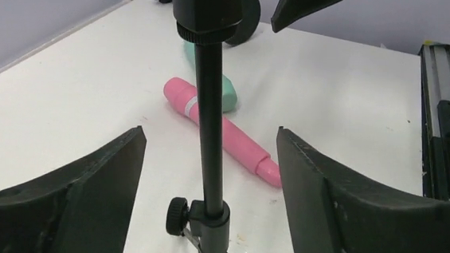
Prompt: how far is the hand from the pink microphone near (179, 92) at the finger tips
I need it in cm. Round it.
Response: 33 cm

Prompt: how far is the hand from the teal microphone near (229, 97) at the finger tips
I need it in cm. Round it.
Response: 32 cm

